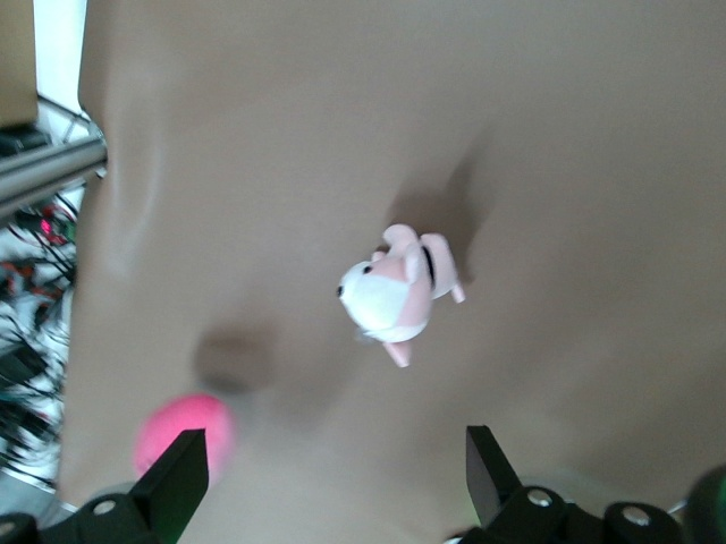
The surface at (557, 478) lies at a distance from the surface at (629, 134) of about 63.0 cm.
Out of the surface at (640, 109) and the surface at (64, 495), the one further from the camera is the surface at (64, 495).
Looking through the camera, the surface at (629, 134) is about 51.0 cm away.
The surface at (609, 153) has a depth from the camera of 52.3 cm.
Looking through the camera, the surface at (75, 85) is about 61.1 cm away.
